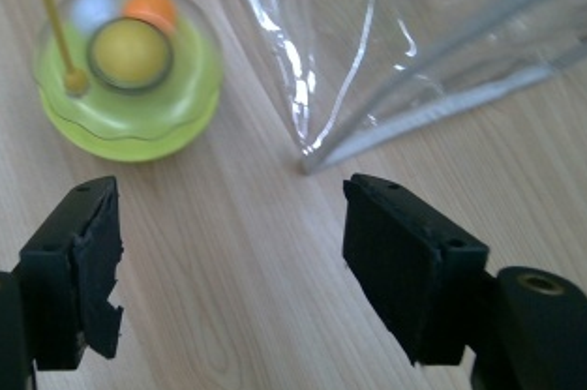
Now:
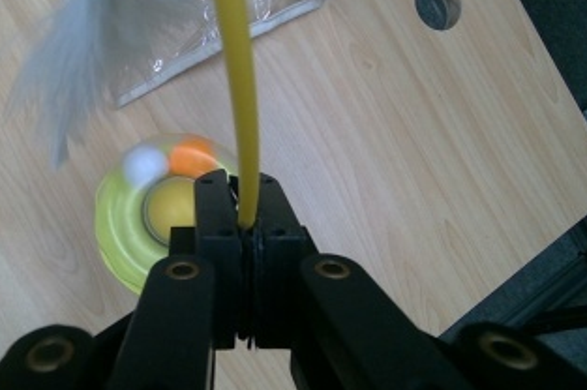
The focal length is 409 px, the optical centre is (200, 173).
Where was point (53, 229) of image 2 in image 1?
[214, 327]
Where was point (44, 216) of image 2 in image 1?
[204, 307]
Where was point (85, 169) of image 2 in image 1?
[262, 249]
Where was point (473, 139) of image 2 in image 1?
out of view
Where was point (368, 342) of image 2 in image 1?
on the gripper
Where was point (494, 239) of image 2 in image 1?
out of view
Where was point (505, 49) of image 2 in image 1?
out of view
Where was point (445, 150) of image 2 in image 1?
out of view
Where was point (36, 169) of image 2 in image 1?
[201, 241]
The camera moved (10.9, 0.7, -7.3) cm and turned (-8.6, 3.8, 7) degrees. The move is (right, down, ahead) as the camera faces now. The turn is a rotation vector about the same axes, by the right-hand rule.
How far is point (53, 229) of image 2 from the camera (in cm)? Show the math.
In image 1: (214, 327)
Lens distortion: small
With the camera's turn undone = (214, 327) rotated by (8.6, -3.8, -7) degrees = (201, 259)
Disparity in x = 201 - 53 = 148 px
Pixels from centre = 201 - 200 = 1 px
Depth = (focal length * move right - pixels from centre * move ahead) / disparity = (409 * 10.9 - 1 * (-7.3)) / 148 = (4458.1 - (-7.3)) / 148 = 4465.4 / 148 = 30.2 cm
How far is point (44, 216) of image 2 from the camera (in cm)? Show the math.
In image 1: (204, 307)
Lens distortion: small
With the camera's turn undone = (204, 307) rotated by (8.6, -3.8, -7) degrees = (189, 242)
Disparity in x = 189 - 44 = 145 px
Pixels from centre = 189 - 200 = -11 px
Depth = (focal length * move right - pixels from centre * move ahead) / disparity = (409 * 10.9 - (-11) * (-7.3)) / 145 = (4458.1 - 80.3) / 145 = 4377.8 / 145 = 30.2 cm
